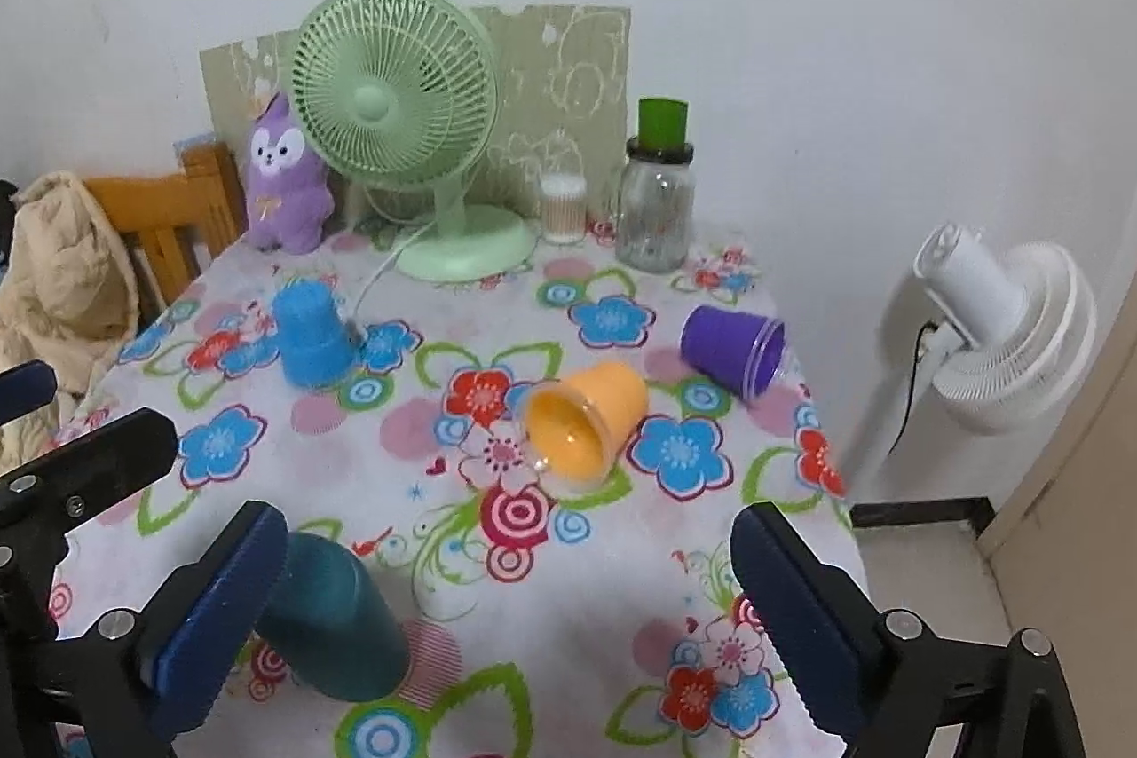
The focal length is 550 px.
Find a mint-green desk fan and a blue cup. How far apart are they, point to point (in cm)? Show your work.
Mint-green desk fan: pixel (390, 67), depth ≈ 42.8 cm
Blue cup: pixel (317, 348), depth ≈ 43.9 cm
Offset in the image plane ≈ 25.4 cm
Depth offset = 43.9 - 42.8 = 1.1 cm
Total distance = √(offset in the image plane² + depth offset²) = √(25.4² + 1.1²) = 25.4 cm
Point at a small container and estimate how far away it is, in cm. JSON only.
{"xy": [657, 184], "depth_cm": 53.6}
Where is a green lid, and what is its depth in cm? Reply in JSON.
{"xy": [662, 115], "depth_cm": 50.0}
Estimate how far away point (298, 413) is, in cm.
44.1
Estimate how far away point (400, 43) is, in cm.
41.8
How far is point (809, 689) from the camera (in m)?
0.07
